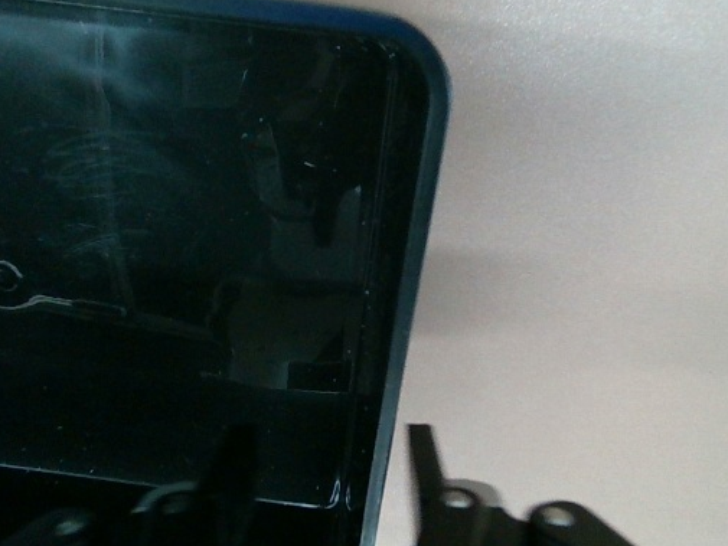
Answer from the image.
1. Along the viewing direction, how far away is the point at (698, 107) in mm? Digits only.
185
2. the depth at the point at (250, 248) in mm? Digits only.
208
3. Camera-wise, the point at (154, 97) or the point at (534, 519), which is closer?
point at (534, 519)
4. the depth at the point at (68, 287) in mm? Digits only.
220
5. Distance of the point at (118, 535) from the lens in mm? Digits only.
116
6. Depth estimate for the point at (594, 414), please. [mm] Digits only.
247
